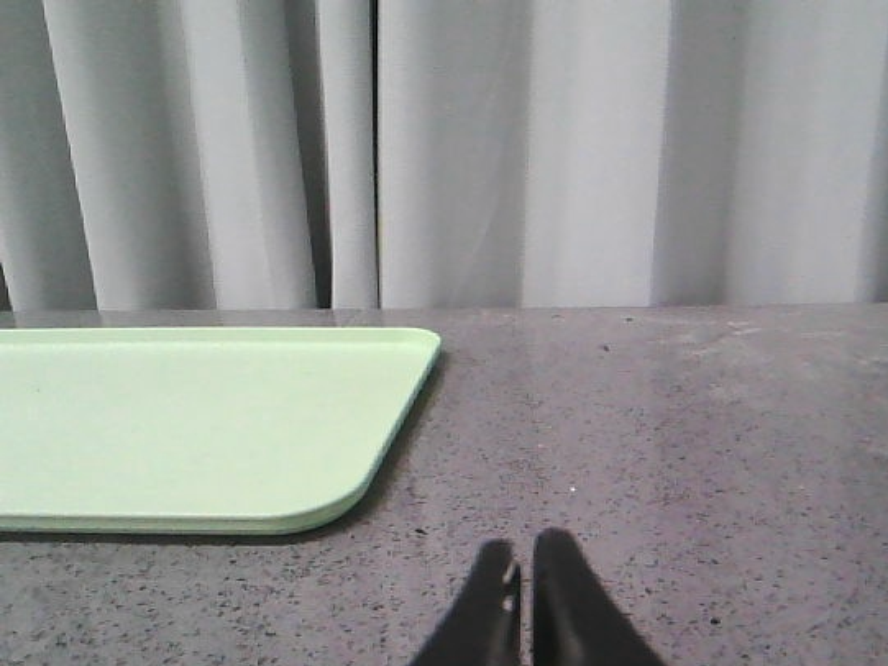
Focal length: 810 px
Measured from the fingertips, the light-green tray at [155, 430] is thirty-eight centimetres away.
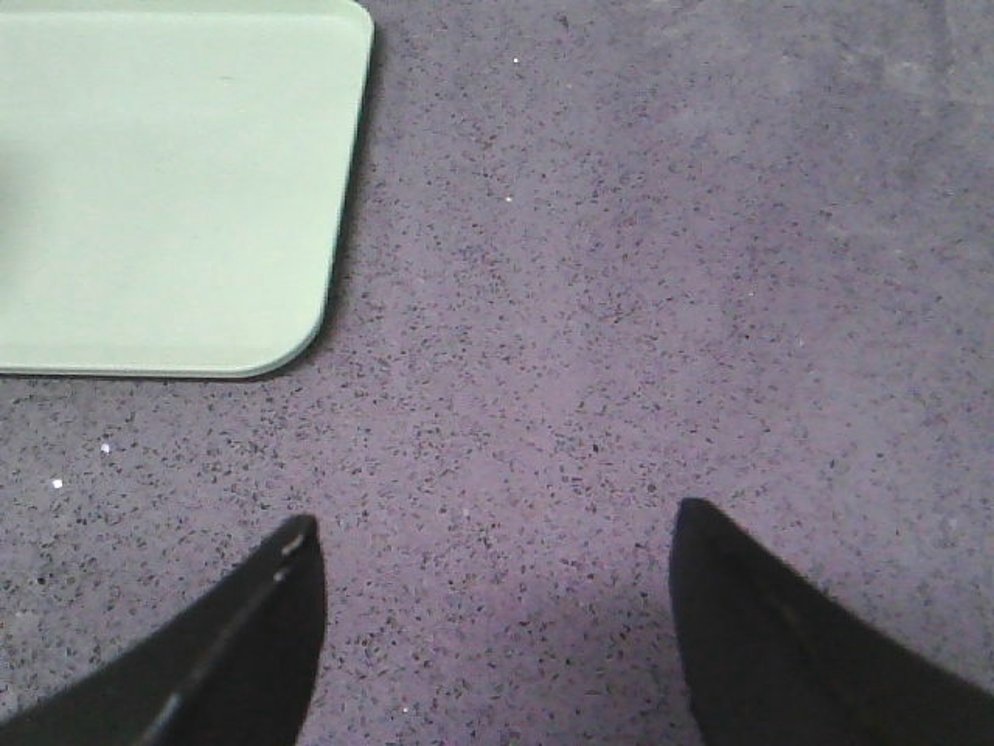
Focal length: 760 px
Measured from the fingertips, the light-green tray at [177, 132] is thirty-seven centimetres away.
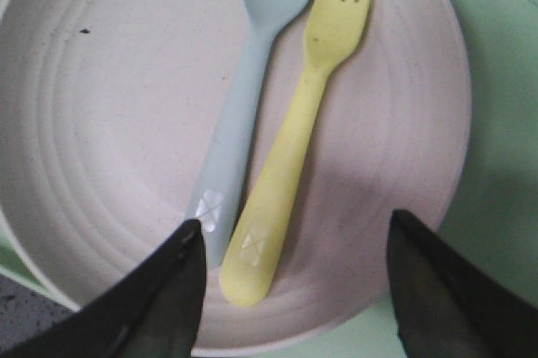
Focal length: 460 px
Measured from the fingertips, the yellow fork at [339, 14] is twelve centimetres away.
